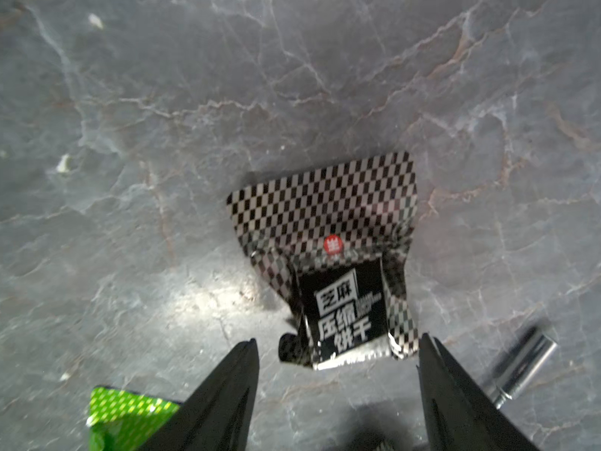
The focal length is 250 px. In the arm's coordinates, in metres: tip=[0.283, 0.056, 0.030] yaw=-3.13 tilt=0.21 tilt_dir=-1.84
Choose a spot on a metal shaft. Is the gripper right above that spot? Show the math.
Metal shaft: pixel (525, 367)
Where the gripper would land: (335, 360)
Error right in the image ≈ 0.094 m
Error up in the image ≈ -0.022 m
Image right, in the arm's axes = (cos(yaw), sin(yaw)) = (cos(-3.13), sin(-3.13)) = (-1.000, -0.012)
Image up, in the arm's axes = (-sin(yaw), cos(yaw)) = (0.012, -1.000)
Move = error right * image right + error up * image up = 0.094 * (-1.000, -0.012) + (-0.022) * (0.012, -1.000) = (-0.094, 0.021) m
Goal = tip + move = (0.283, 0.056) + (-0.094, 0.021) = (0.189, 0.077) m
Distance to move = sqrt((-0.094)^2 + 0.021^2) = 0.096 m
Lined up (within 0.02 m)? 0.096 >= 0.02, so no
